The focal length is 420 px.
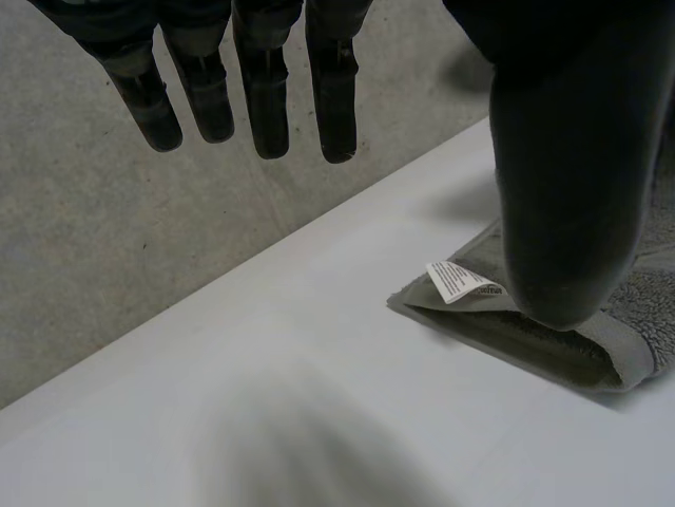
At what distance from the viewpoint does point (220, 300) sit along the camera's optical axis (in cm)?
58.7

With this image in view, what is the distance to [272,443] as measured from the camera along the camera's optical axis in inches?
12.30

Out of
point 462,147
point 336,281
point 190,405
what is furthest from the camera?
point 462,147

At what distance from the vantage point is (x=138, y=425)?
15.63 inches

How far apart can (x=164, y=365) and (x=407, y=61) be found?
0.694 metres

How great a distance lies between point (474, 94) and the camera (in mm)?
908

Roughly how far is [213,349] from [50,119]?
1.236ft

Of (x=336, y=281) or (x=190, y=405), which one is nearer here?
(x=190, y=405)

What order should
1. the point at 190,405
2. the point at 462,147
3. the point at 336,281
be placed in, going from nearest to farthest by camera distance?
the point at 190,405, the point at 336,281, the point at 462,147

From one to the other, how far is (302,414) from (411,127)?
0.663 meters

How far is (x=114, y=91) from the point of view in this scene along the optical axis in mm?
571

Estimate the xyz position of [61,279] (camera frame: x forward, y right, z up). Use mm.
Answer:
(570, -384, -31)

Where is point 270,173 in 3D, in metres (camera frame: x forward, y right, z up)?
(0.700, -0.115, 0.141)

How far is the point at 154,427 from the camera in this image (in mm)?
386

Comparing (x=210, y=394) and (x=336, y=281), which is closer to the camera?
(x=210, y=394)

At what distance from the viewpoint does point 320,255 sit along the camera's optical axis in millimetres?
589

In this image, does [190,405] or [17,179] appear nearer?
[190,405]

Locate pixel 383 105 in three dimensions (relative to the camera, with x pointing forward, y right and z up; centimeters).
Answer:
(79.3, 8.6, 29.2)

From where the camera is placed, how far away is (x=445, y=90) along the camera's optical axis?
867 mm

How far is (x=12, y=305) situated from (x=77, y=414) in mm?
199

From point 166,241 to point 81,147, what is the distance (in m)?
0.169

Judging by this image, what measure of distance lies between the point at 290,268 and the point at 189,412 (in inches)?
9.89

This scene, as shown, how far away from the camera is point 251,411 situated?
35.1 cm
